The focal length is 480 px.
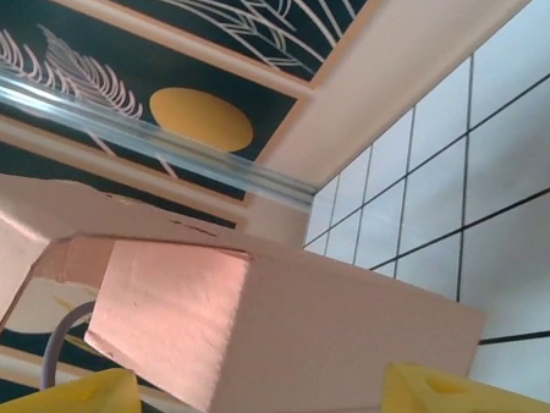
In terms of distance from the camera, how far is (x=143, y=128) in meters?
0.843

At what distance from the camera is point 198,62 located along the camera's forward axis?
668 millimetres

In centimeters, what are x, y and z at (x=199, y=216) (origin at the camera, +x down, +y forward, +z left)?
(1.9, 85.1, 13.4)

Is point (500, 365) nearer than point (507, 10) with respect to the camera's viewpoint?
Yes

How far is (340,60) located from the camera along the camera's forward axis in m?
0.606

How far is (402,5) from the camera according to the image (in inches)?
20.26

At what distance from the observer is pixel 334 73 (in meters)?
0.631

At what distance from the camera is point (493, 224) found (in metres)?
0.384

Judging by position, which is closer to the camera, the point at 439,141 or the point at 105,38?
the point at 439,141

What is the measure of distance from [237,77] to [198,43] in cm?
7.5

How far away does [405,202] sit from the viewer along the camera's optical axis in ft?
1.746

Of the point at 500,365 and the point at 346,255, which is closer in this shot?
the point at 500,365

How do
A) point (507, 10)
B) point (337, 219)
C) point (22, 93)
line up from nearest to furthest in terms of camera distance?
point (507, 10), point (337, 219), point (22, 93)

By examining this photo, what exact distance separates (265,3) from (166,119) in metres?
0.325

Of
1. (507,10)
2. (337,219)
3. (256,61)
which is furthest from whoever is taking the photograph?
(337,219)

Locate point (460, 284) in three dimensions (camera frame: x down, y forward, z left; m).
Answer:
(0.063, 0.396, -0.149)

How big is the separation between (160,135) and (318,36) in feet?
1.241

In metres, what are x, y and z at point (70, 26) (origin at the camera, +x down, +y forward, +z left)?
(-0.250, 0.654, 0.284)

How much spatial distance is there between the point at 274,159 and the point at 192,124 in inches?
6.13

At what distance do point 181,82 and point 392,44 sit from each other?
31.4 cm

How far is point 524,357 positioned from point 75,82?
73.4cm

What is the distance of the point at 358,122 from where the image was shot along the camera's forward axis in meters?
0.710

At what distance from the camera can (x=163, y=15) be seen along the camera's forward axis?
601mm
